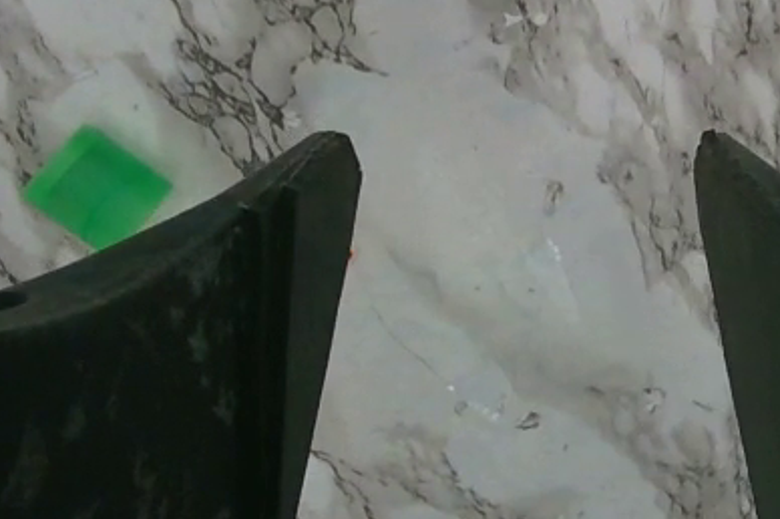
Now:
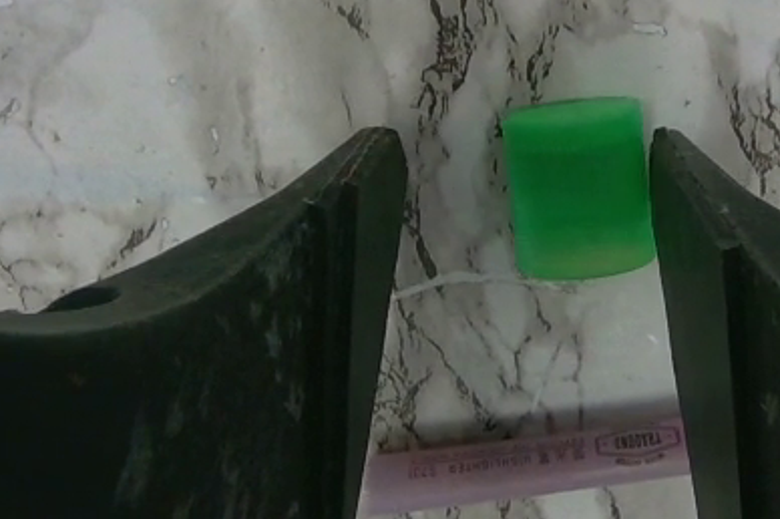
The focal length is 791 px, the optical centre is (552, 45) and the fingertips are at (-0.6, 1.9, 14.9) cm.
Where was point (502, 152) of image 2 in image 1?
[31, 193]
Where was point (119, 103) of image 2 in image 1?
out of view
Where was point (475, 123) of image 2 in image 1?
[4, 184]
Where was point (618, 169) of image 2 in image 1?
[121, 166]
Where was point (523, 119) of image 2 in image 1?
[46, 164]
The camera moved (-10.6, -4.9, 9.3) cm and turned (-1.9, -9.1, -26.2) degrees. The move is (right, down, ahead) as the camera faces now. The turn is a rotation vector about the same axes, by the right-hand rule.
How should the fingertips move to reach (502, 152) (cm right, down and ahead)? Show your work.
Match in image 1: (31, 193)
Lens distortion: small
Corrected for the turn = (31, 193) rotated by (1.9, 9.1, 26.2) degrees = (188, -41)
Shift in x = 188 - 502 = -314 px
Pixels from centre = 188 - 552 = -364 px
Depth = (focal length * move right - pixels from centre * move ahead) / shift = (791 * (-10.6) - (-364) * 9.3) / (-314) = (-8384.6 - (-3385.2)) / (-314) = -4999.4 / (-314) = 15.9 cm
Right of the camera = (x - centre x) * depth / focal length = (502 - 552) * 15.9 / 791 = -1.0 cm
Down from the camera = (y - centre y) * depth / focal length = (152 - 45) * 15.9 / 791 = 2.2 cm
From the fingertips = (right, down, depth) - fingertips = (-1.0, 2.2, 15.9) - (-0.6, 1.9, 14.9) = (-0.4, 0.3, 1.0) cm
Between the fingers? maybe
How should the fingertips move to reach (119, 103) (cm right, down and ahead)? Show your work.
Match in image 1: out of view, so can't triangulate
Estimated depth: about 15.3 cm
Right of the camera = (x - centre x) * depth / focal length = (119 - 552) * 15.3 / 791 = -8.4 cm
Down from the camera = (y - centre y) * depth / focal length = (103 - 45) * 15.3 / 791 = 1.1 cm
From the fingertips = (right, down, depth) - fingertips = (-8.4, 1.1, 15.3) - (-0.6, 1.9, 14.9) = (-7.8, -0.8, 0.4) cm
Between the fingers? no
